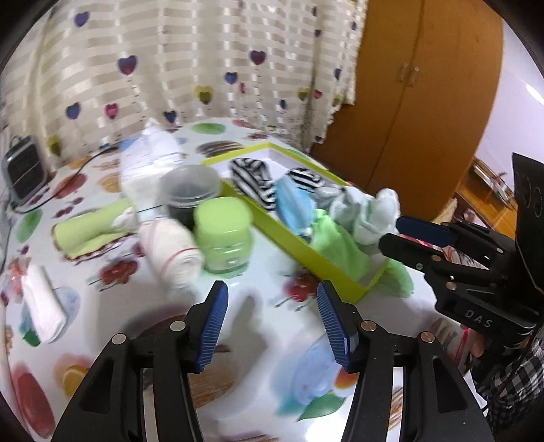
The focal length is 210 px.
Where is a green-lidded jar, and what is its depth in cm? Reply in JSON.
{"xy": [226, 235], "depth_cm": 16.7}
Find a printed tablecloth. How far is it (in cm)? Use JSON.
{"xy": [255, 326], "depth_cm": 17.1}
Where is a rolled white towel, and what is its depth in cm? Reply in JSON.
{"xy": [173, 252], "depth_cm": 16.0}
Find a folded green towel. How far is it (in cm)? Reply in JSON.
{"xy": [92, 231], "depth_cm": 16.0}
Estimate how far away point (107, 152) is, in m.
0.359
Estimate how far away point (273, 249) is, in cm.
23.6
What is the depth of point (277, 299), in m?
0.194
